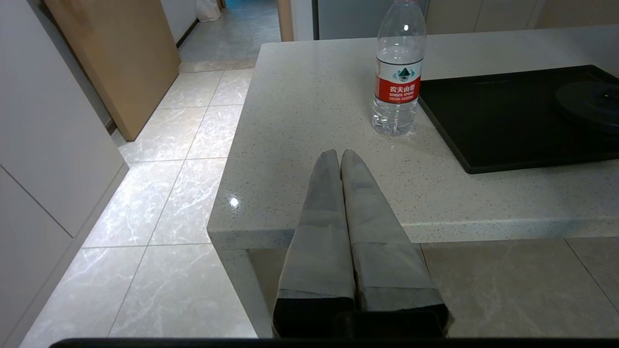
The counter located at 299,96: less than 1 foot from camera? Answer yes or no.
No.
How much is the distance from the counter located at 299,96 to point 182,72? Round it. Write numbers in words.
Nine feet.
Calculate the distance from point 556,323 to point 476,245. Round it. Write numbers in words.
One foot.
Seen from the camera, which is farther off, point 291,34 or point 556,323?
Point 291,34.
Report the depth value at point 248,14. Round it. Write numbers in words.
Thirteen feet.
Given 3 feet, is point 476,245 nearer the camera than that? Answer yes or no.
No.
How far into the scene is point 154,120, counting from the camera? Round it. Write numbers in words.
Seven feet.
Please compare point 182,72 and point 536,35 and say which is nearer to the camera.
Point 536,35.
